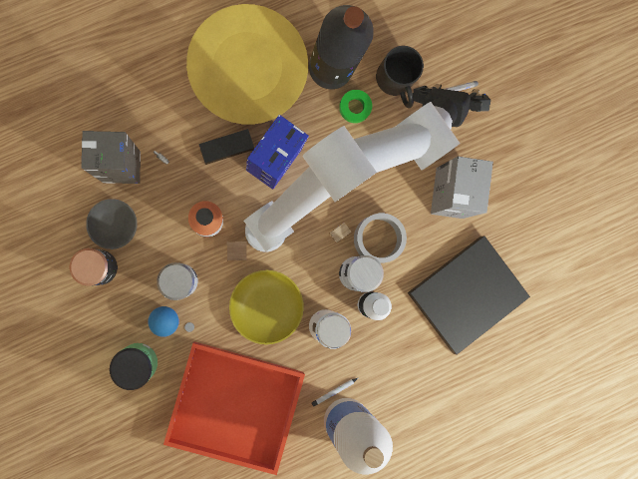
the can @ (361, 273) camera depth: 4.7 ft.
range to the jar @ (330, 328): 4.5 ft.
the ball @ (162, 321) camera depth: 4.7 ft.
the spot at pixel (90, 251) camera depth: 4.5 ft.
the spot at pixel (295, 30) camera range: 5.0 ft.
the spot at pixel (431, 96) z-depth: 3.7 ft.
